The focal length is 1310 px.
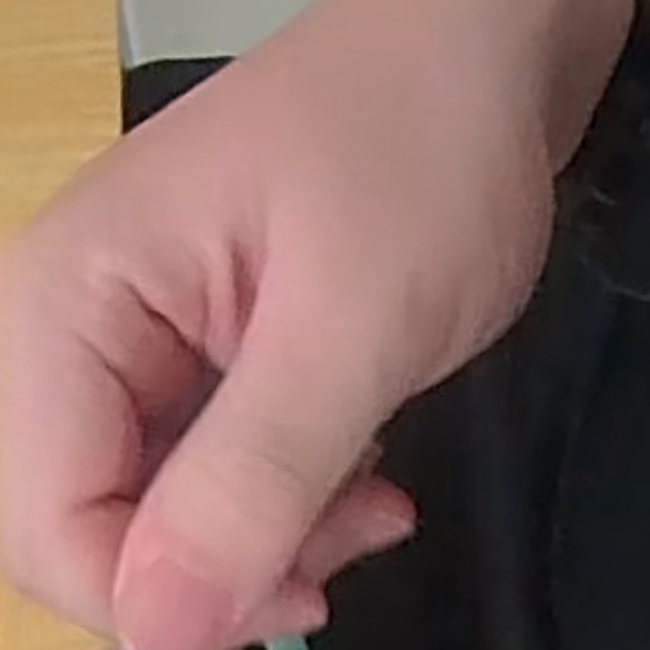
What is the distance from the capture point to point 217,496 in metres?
0.167

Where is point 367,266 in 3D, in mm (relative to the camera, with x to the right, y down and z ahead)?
(6, -8, 179)

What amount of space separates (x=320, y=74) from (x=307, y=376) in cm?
5.2

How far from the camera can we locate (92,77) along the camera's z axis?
0.355 m

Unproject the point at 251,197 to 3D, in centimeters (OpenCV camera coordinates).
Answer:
(-1.0, -1.8, 18.3)

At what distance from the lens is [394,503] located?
7.58 inches

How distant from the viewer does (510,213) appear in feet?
0.641

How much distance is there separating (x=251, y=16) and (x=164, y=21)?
12.0 cm

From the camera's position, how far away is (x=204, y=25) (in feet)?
5.495

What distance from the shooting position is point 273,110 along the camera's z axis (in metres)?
0.194

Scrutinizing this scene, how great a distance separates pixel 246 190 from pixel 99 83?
0.185 metres

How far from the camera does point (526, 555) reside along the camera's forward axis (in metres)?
0.444

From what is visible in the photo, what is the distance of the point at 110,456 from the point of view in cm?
17.4

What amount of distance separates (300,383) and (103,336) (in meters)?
0.028

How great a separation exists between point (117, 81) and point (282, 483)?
21.4cm

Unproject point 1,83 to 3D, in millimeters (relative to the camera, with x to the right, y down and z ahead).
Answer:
(-90, -67, 354)

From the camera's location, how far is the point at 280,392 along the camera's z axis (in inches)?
6.72
